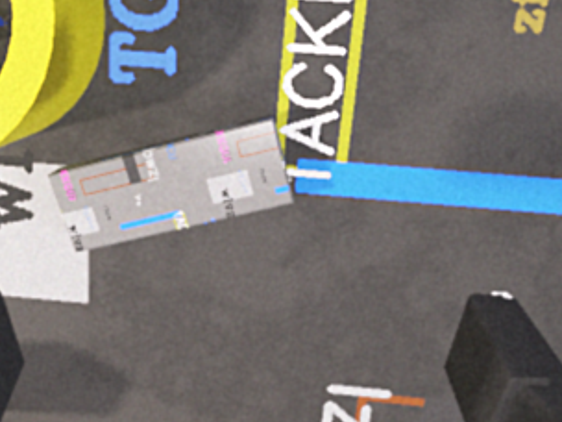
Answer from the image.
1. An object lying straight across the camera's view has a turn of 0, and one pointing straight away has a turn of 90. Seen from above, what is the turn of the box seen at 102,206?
Approximately 13 deg.
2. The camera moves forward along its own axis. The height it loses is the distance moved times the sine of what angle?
Approximately 72 deg.
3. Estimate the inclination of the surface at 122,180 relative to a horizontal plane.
Approximately 0 deg.
